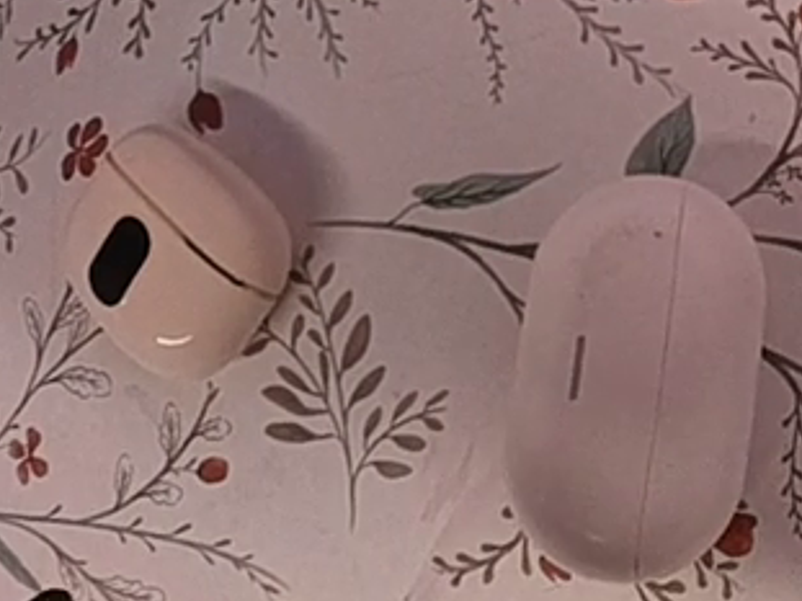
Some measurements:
Query: What is the true length of the charging case, not its size in pixels?
Result: 65 mm
Query: What's the charging case's width?
Result: 39 mm
Query: please estimate depth for the charging case
Result: 132 mm
